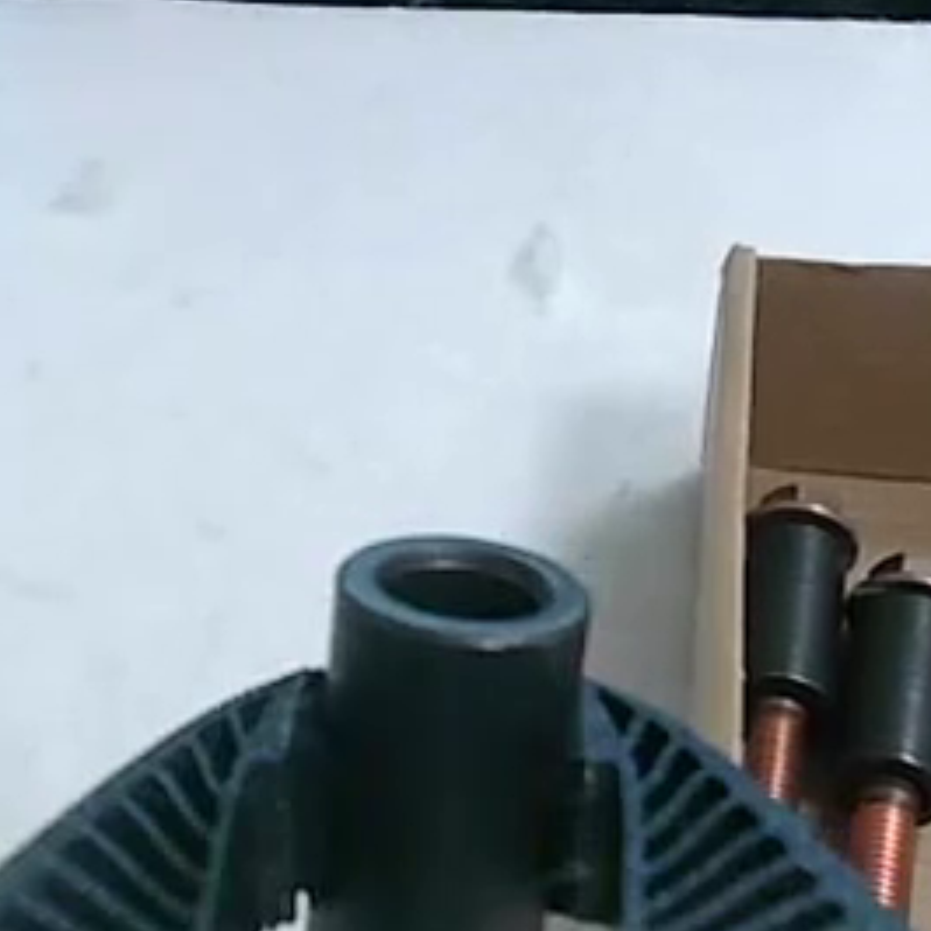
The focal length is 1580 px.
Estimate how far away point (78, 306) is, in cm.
34.2
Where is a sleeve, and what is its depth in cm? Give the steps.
Position in the image: (456, 796)
Edge pixels: (322, 791), (577, 808)
Apparent size = sqrt((577 - 322)**2 + (808 - 791)**2) = 256 px
Real size ~ 2.1 cm
Distance from the camera = focal length * real size / apparent size = 1580 * 2.1 / 256 = 13.0 cm
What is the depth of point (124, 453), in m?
0.307
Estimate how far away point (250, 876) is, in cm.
11.3
